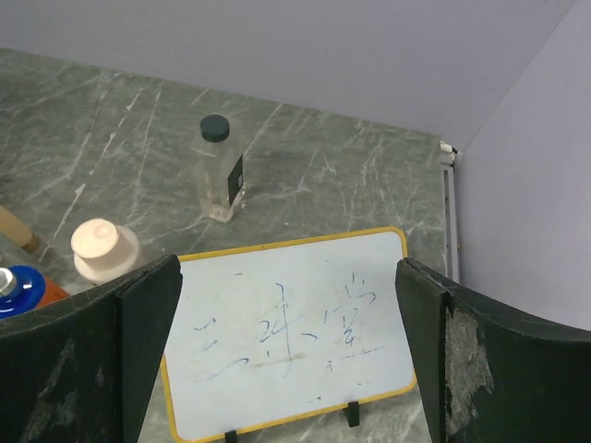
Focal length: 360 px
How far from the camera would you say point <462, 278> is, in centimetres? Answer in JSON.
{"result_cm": 61.5}

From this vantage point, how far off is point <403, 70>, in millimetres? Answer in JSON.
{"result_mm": 617}

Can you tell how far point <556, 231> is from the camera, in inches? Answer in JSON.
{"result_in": 16.3}

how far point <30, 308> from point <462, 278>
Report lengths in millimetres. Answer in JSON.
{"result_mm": 601}

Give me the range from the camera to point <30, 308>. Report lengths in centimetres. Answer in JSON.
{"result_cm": 36.0}

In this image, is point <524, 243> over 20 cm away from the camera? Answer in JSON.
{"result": true}

